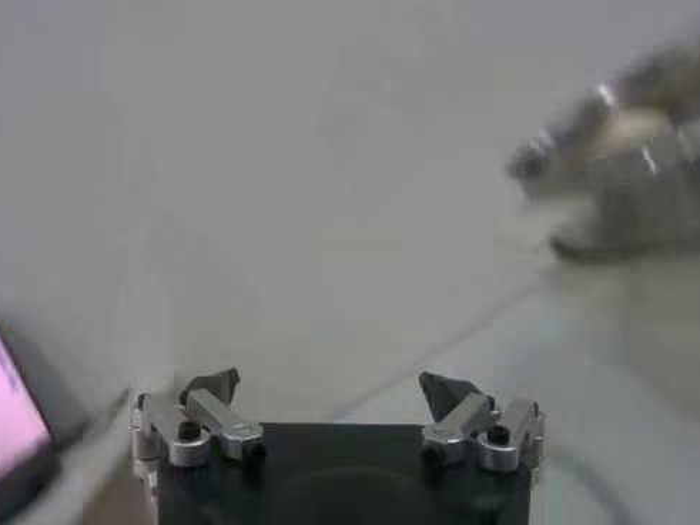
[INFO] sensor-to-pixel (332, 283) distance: 693 millimeters
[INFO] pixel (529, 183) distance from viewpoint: 366 millimeters
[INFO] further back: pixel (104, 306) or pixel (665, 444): pixel (104, 306)
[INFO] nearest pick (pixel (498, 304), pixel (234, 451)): pixel (234, 451)
